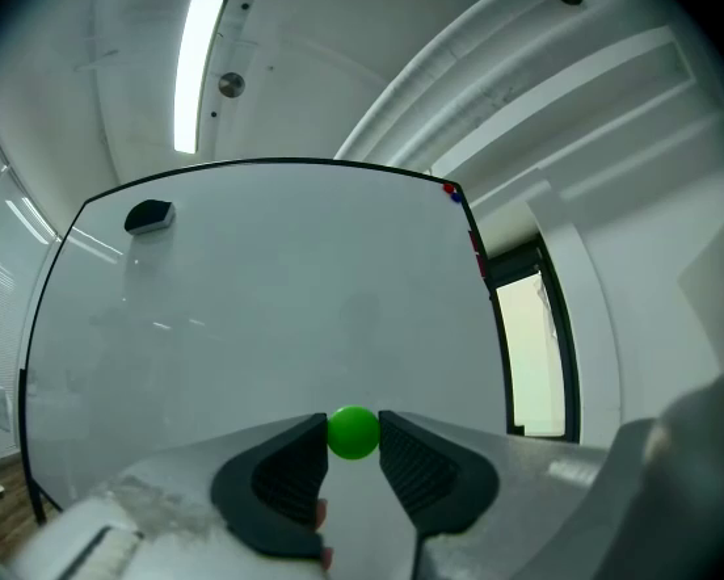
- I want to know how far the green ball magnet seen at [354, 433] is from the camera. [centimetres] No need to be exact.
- 9 centimetres
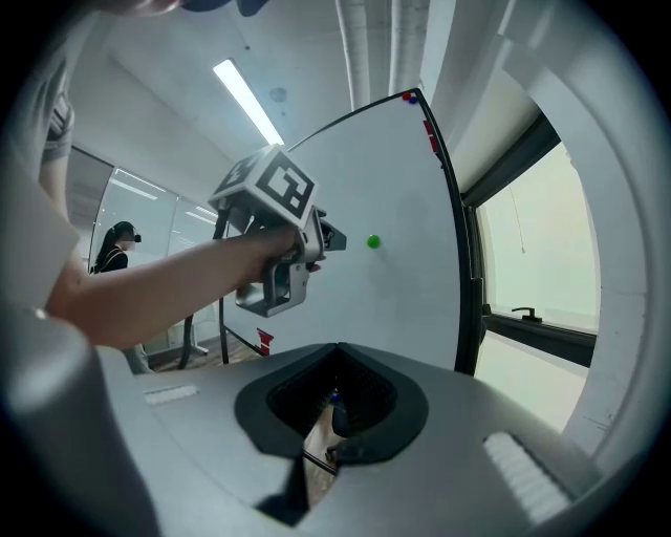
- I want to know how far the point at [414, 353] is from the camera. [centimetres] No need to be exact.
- 28 centimetres
